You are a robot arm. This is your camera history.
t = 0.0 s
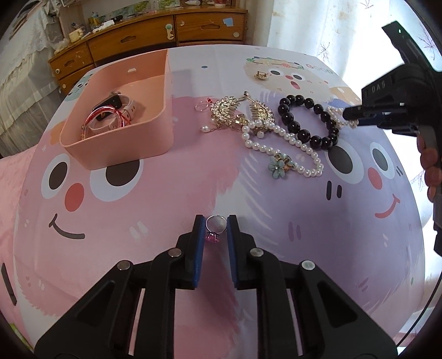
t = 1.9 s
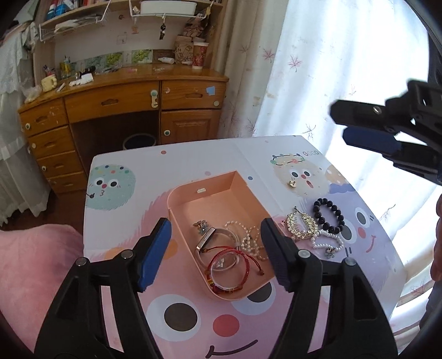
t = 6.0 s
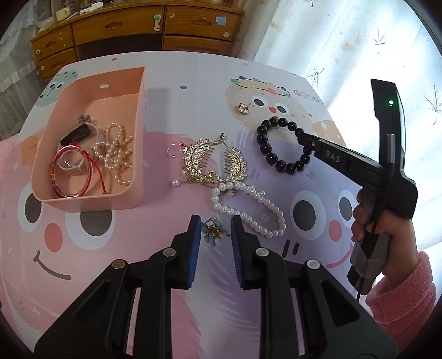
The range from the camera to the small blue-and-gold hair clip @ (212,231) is 16.5 centimeters.
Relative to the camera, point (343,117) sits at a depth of 29.6 centimeters.
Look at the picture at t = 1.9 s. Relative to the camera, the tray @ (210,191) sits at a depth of 29.7 centimeters.
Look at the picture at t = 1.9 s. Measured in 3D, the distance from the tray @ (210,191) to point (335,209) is 29.4 centimeters.
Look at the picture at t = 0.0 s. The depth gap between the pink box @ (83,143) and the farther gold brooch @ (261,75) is 12.4 centimeters.
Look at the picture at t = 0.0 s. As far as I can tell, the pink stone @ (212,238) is 12.7 centimeters from the camera.
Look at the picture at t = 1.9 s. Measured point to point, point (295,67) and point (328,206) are 49.4 centimeters apart.
